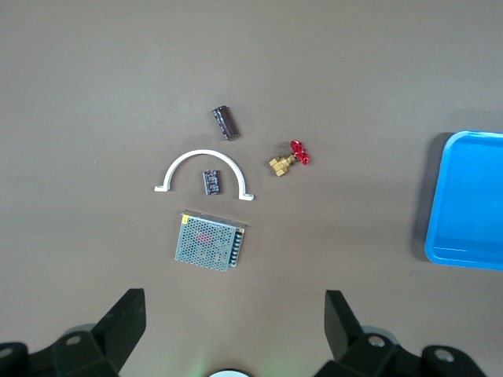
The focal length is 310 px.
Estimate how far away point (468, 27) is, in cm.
55.3
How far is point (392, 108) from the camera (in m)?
0.585
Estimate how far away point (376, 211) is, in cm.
62.1
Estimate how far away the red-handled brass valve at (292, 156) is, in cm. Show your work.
True size ≈ 7.0 cm
Endpoints: (272, 169), (304, 149)
Size in the image = sqrt((304 - 272)^2 + (169 - 149)^2) = 38 px
Depth = focal length * true size / size in the image = 310 * 7.0 / 38 = 57.1 cm
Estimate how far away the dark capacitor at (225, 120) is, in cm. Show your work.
True size ≈ 6.6 cm
Endpoints: (219, 107), (233, 138)
Size in the image = sqrt((233 - 219)^2 + (138 - 107)^2) = 34 px
Depth = focal length * true size / size in the image = 310 * 6.6 / 34 = 60.2 cm
